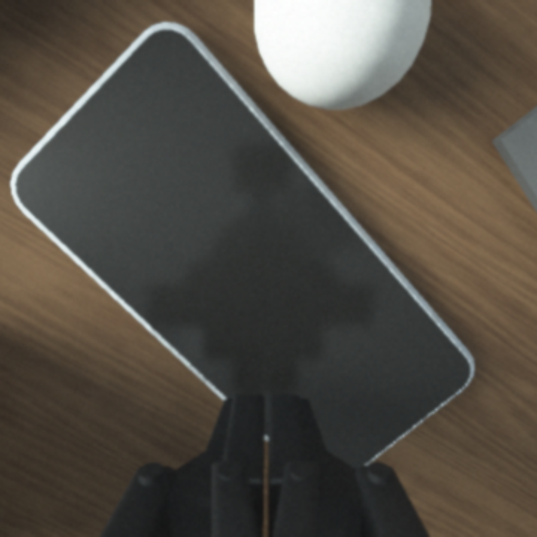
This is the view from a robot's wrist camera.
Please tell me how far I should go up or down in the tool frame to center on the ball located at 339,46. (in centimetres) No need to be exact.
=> Up by 9 centimeters.
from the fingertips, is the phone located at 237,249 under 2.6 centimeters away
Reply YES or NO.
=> NO.
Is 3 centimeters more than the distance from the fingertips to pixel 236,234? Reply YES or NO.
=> NO.
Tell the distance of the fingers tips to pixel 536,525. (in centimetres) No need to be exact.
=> 12 centimeters.
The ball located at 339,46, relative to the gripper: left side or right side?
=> Right.
